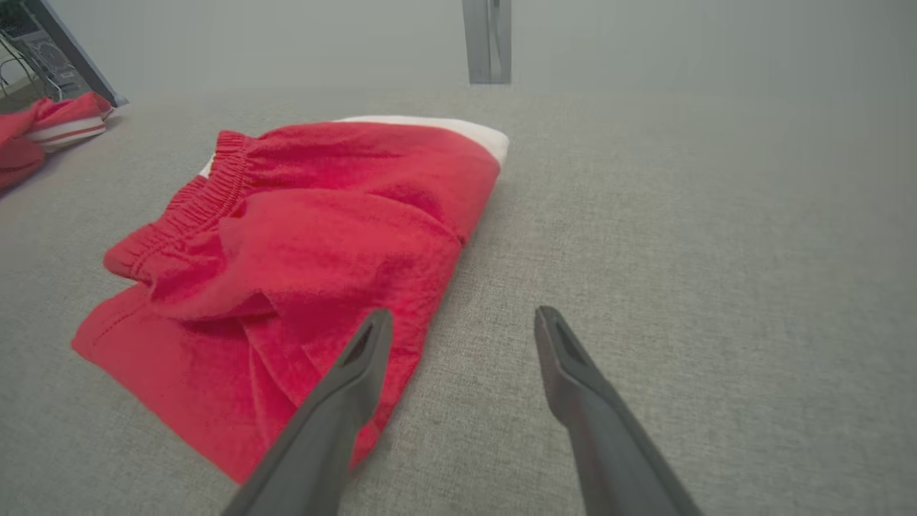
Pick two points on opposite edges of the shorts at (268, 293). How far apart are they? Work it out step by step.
Physical span: about 15.1 cm
Opposite edges: (200, 452), (344, 118)
Apparent span = sqrt((344 - 200)^2 + (452 - 118)^2) = 364 px
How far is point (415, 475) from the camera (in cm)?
12.6
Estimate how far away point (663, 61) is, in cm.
50.2
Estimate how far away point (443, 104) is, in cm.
30.4
